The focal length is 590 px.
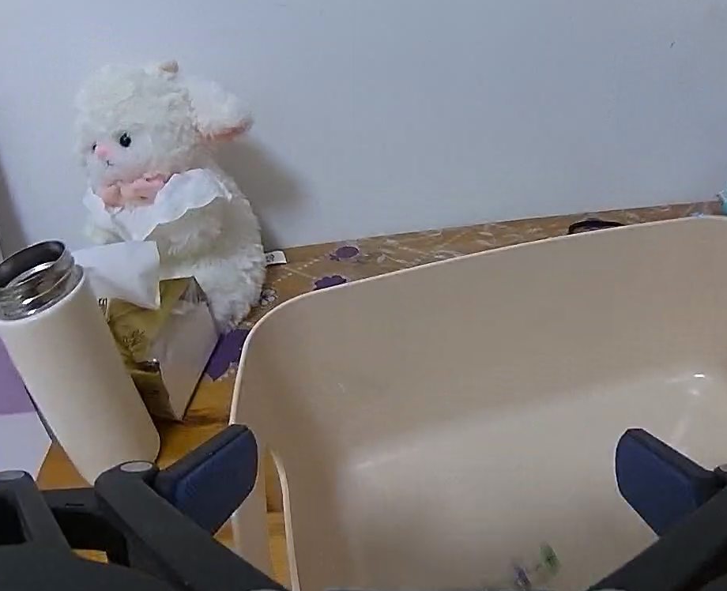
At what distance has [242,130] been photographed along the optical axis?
0.450 metres

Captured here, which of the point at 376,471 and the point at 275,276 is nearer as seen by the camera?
the point at 376,471

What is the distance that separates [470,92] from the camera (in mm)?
519

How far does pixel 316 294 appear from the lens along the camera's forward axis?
0.955ft

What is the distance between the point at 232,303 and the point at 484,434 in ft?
0.791

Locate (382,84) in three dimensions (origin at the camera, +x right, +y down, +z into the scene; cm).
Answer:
(1.4, -19.3, 51.5)

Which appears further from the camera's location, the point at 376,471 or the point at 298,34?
the point at 298,34

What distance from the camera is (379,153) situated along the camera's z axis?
1.812 feet

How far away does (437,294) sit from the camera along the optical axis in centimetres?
30.6

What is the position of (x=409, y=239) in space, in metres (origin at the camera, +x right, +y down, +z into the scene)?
(0.046, -0.057, 0.589)

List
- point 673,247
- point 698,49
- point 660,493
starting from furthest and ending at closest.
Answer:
point 698,49, point 673,247, point 660,493

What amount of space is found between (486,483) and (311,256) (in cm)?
32.4

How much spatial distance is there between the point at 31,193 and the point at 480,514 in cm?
55.0

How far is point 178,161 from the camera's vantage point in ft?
1.462

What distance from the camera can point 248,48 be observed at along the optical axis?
0.495m

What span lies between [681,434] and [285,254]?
407mm

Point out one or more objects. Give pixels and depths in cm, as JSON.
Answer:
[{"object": "white thermos", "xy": [71, 362], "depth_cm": 30.7}, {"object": "white plush lamb", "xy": [166, 192], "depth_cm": 43.6}, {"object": "green herb bag", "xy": [537, 565], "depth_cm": 27.0}, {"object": "beige plastic bin", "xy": [597, 283], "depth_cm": 31.7}]

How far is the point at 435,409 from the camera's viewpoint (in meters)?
0.343
